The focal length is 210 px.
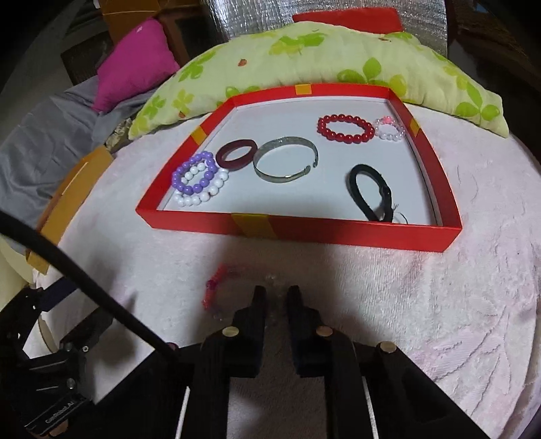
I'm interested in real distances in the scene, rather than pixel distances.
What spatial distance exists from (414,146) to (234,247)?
205 mm

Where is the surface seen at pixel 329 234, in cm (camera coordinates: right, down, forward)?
(3.4, -0.2, 12.7)

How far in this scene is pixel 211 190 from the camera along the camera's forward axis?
0.186 m

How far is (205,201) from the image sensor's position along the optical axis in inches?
7.36

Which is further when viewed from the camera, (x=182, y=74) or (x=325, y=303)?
(x=182, y=74)

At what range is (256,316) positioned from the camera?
0.087m

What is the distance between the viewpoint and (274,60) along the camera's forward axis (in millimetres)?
257

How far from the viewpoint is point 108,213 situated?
0.795 ft

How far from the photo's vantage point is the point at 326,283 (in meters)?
0.125

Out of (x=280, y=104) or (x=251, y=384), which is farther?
(x=280, y=104)

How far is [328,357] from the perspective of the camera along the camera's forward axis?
0.063m

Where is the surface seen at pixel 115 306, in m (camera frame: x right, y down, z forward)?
(-0.042, 0.018, 0.041)

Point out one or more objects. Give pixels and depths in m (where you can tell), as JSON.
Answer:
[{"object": "silver bangle", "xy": [286, 164]}, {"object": "red tray", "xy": [304, 232], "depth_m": 0.132}, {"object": "black hair tie", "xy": [370, 190]}, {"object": "dark red ring", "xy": [236, 154]}]

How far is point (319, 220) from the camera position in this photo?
0.382ft

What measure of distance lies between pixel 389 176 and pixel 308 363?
162 mm

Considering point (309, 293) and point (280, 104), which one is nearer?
point (309, 293)

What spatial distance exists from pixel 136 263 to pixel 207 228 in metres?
0.092

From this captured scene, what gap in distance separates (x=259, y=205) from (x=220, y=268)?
60 millimetres
